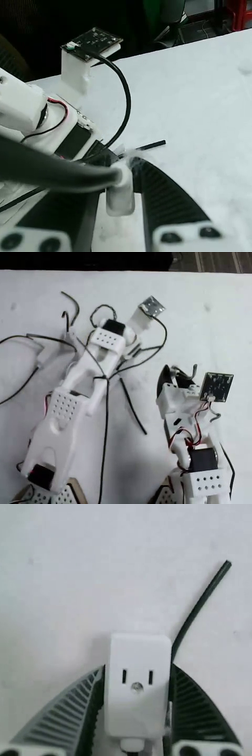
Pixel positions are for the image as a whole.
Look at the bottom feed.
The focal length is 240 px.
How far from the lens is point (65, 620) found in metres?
0.136

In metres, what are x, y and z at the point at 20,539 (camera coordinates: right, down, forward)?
(-0.059, -0.051, 0.133)

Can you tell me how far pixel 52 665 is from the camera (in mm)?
141

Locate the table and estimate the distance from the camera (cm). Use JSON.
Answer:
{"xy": [37, 583], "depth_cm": 13.5}

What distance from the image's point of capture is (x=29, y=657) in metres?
0.141

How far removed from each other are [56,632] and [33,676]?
3.1 centimetres

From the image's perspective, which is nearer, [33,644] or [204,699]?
[204,699]

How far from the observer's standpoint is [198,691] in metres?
0.106

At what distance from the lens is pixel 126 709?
109 mm

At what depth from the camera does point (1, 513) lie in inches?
5.23

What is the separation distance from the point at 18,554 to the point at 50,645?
0.179ft

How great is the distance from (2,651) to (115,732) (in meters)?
0.084

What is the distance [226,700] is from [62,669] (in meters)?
0.094

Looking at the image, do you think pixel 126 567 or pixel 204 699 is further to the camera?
pixel 126 567

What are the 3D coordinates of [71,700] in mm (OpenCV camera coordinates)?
(-22, 29, 99)

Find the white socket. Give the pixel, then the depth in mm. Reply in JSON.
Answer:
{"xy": [136, 705], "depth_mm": 109}

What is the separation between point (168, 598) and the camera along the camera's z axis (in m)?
0.130

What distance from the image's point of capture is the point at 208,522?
125 millimetres

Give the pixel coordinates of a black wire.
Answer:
(199, 604)
